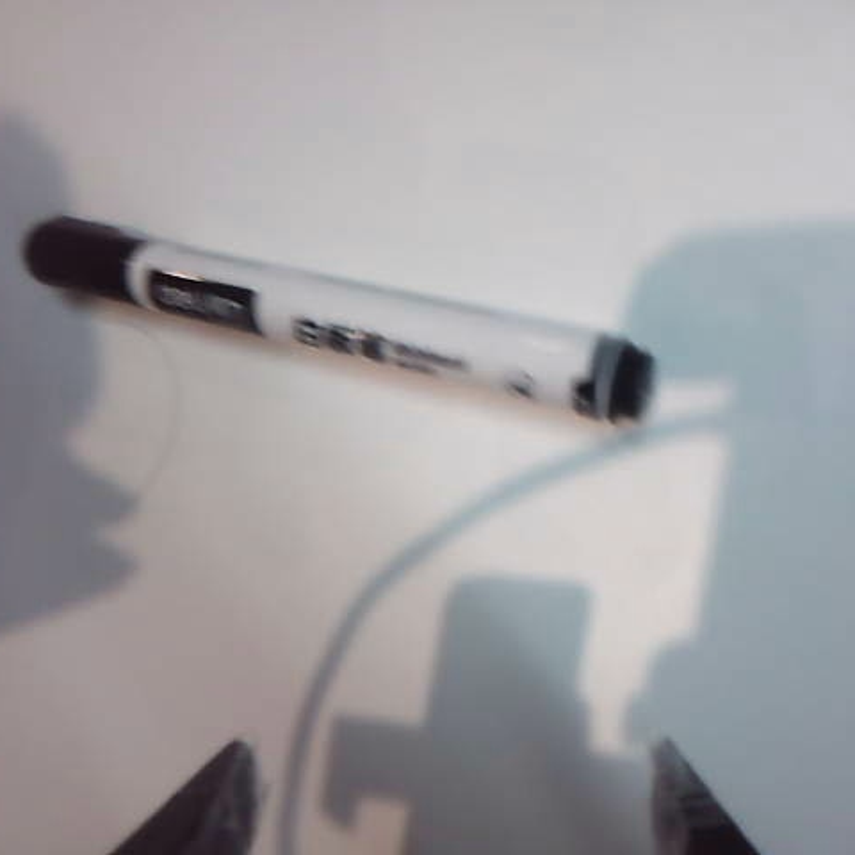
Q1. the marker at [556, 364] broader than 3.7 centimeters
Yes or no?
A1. no

